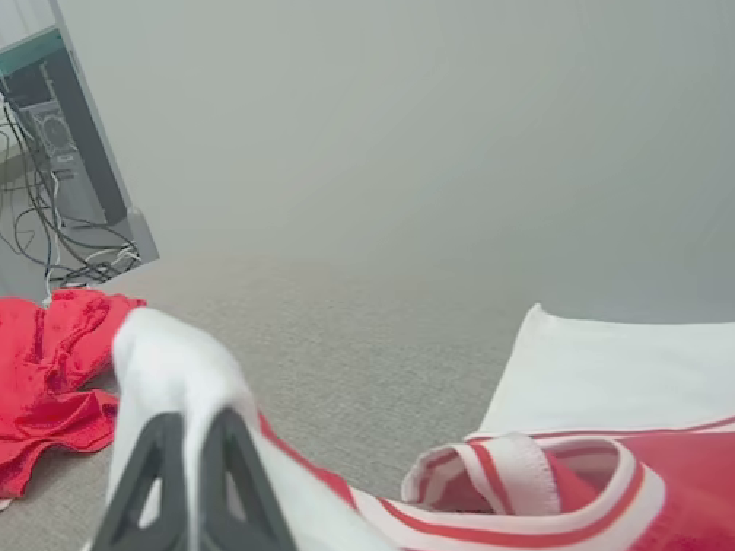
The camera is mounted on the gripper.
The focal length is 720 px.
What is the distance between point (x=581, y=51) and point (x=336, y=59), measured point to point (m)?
0.259 m
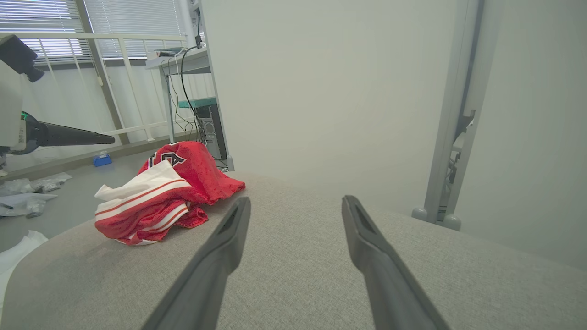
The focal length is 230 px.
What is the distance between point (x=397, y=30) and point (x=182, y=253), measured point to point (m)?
0.628 m
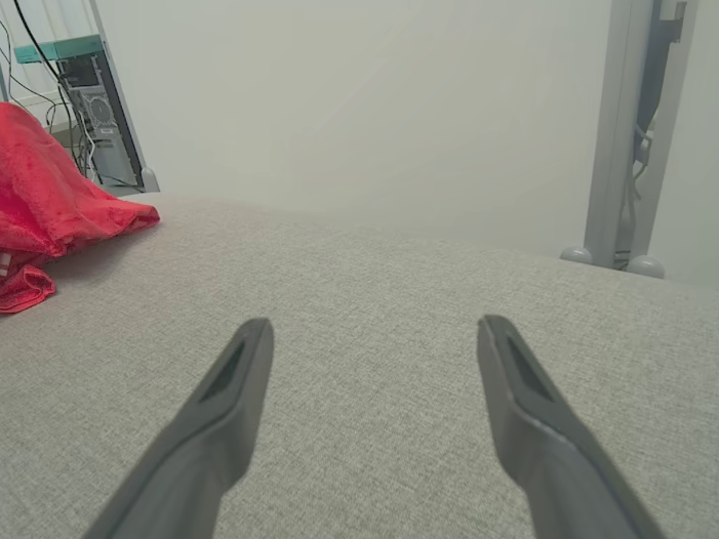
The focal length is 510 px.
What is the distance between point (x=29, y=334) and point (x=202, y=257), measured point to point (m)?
0.122 m
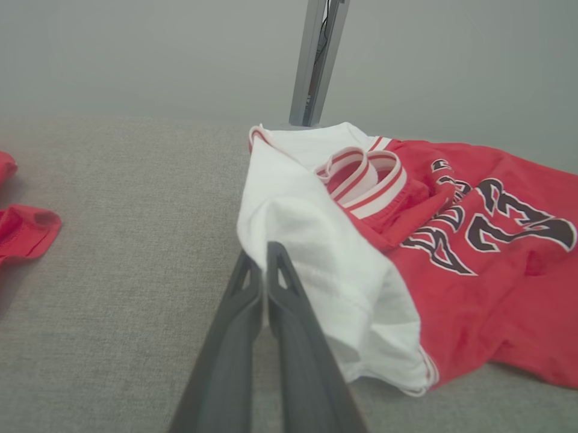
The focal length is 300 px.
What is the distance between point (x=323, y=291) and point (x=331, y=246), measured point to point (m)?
0.016 m
